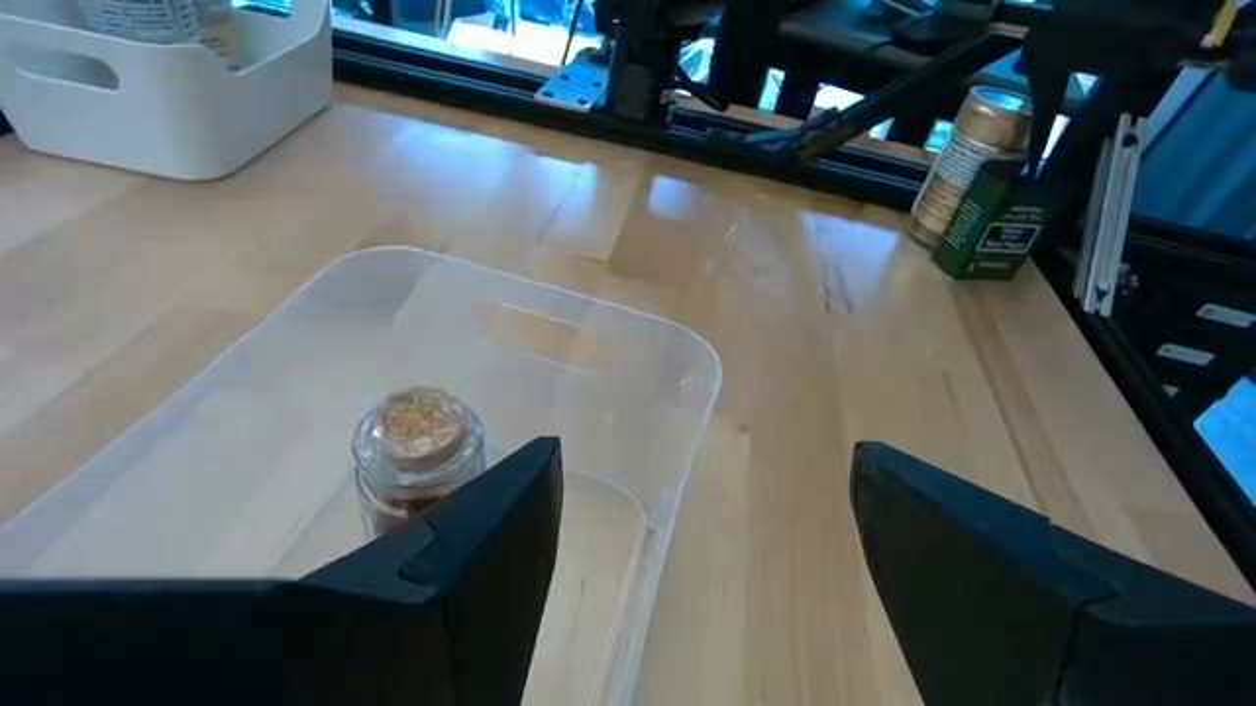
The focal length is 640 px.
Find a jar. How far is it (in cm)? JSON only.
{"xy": [420, 432], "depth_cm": 19.0}
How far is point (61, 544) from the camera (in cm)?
20.9
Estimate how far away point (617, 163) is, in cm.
51.2
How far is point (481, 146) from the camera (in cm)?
49.6
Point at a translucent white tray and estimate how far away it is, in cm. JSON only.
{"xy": [210, 497], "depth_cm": 23.1}
